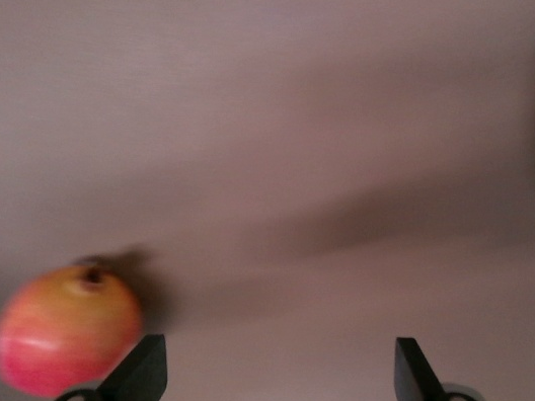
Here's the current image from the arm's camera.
Q: Would the gripper have to move left or right to meet the red-yellow pomegranate?
A: left
Q: Determine if the end effector, advanced 80mm along its pointing direction, would still be short of the red-yellow pomegranate. True or false?
A: False
